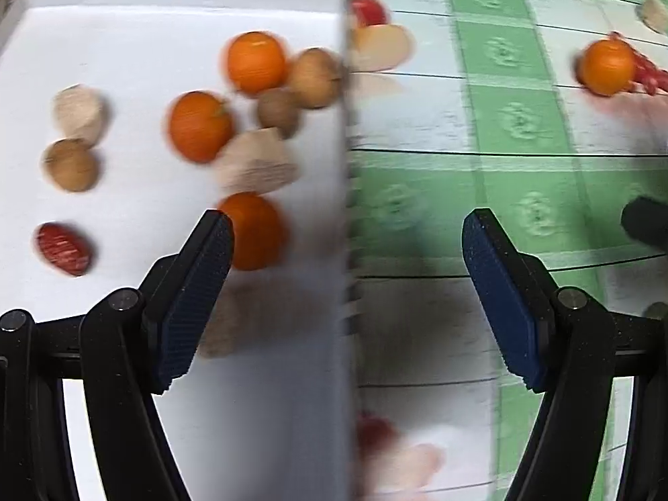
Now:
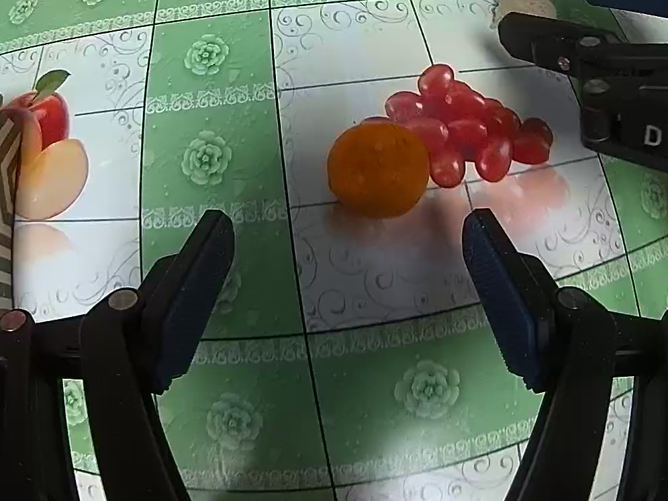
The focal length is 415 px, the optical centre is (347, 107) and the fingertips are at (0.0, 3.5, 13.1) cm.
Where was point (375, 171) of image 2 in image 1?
[615, 60]
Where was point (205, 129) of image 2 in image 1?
[497, 36]
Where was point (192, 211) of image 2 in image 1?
[499, 79]
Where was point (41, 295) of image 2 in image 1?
[378, 122]
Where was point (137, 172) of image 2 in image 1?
[457, 52]
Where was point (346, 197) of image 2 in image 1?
[593, 80]
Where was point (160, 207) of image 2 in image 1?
[478, 73]
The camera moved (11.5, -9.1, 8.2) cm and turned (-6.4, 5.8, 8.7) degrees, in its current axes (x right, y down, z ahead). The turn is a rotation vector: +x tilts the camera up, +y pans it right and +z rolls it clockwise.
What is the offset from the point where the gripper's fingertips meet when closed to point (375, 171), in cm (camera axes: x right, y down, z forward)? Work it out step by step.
Same point in image 1: (615, 60)
Lens distortion: too large to triangulate
Estimated depth ≈ 12.5 cm
Right of the camera = (x - centre x) * depth / focal length = (375 - 347) * 12.5 / 415 = 0.8 cm
Down from the camera = (y - centre y) * depth / focal length = (171 - 107) * 12.5 / 415 = 1.9 cm
From the fingertips = (right, down, depth) - fingertips = (0.8, 1.9, 12.5) - (0.0, 3.5, 13.1) = (0.8, -1.6, -0.6) cm
Between the fingers? maybe
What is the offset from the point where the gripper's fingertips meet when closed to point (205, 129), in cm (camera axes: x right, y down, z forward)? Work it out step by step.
Same point in image 1: (497, 36)
Lens distortion: too large to triangulate
Estimated depth ≈ 15.9 cm
Right of the camera ≈ -5.7 cm
Down from the camera ≈ 0.9 cm
From the fingertips = (right, down, depth) - fingertips = (-5.7, 0.9, 15.9) - (0.0, 3.5, 13.1) = (-5.7, -2.6, 2.8) cm
Between the fingers? no
